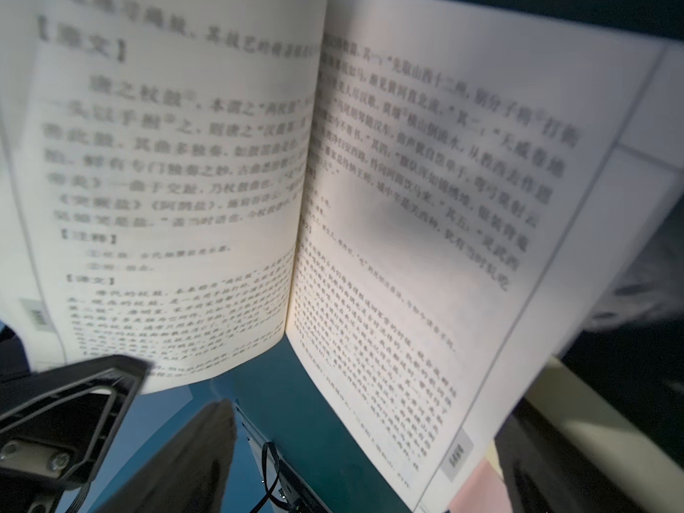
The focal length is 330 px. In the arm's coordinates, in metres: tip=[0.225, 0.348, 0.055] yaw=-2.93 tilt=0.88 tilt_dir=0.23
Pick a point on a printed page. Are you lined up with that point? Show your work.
Printed page: pixel (511, 140)
Where the gripper would land, going straight down: (432, 368)
Error right in the image ≈ 0.008 m
Error up in the image ≈ 0.072 m
Image right, in the arm's axes = (cos(yaw), sin(yaw)) = (cos(-2.93), sin(-2.93)) = (-0.978, -0.210)
Image up, in the arm's axes = (-sin(yaw), cos(yaw)) = (0.210, -0.978)
Move = error right · image right + error up · image up = 0.008 · (-0.978, -0.210) + 0.072 · (0.210, -0.978) = (0.007, -0.072) m
Goal = tip + move = (0.225, 0.348) + (0.007, -0.072) = (0.232, 0.276) m
Length of the move = √(0.007² + (-0.072)²) = 0.072 m
Lined up (within 0.02 m)? 0.072 ≥ 0.02, so no
